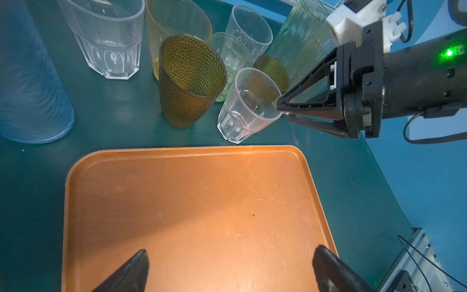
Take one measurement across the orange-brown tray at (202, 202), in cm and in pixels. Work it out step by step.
True size ≈ 38.6 cm
Opposite edges: (64, 220), (325, 218)
Size in the image = sqrt((325 - 64)^2 + (220 - 218)^2) = 261 px
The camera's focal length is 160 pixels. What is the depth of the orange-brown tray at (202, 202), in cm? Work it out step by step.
Depth = focal length * true size / size in the image = 160 * 38.6 / 261 = 23.7 cm
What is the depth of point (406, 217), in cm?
49.3
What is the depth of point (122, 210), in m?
0.187
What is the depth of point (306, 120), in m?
0.189
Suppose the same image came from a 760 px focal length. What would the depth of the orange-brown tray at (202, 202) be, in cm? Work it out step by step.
Depth = focal length * true size / size in the image = 760 * 38.6 / 261 = 112.4 cm
